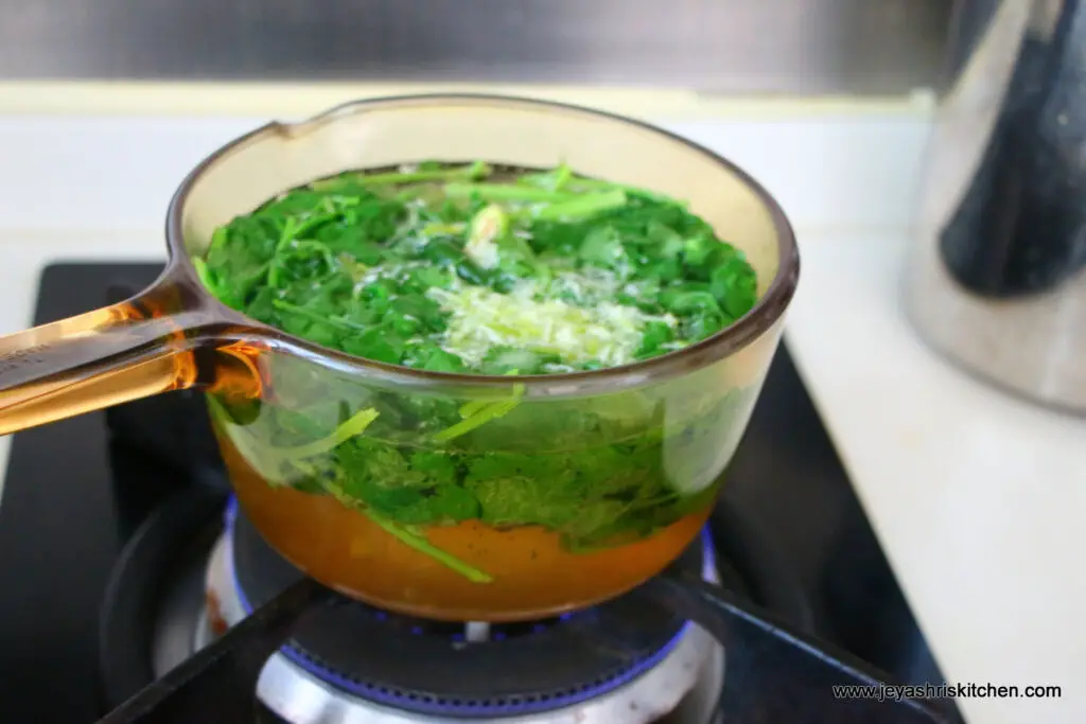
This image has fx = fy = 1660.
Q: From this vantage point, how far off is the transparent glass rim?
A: 0.417 meters
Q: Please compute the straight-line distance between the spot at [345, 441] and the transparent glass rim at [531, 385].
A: 0.056 meters
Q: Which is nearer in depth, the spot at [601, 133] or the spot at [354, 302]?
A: the spot at [354, 302]
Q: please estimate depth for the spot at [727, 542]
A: 0.575 meters
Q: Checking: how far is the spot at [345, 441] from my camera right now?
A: 0.438 meters
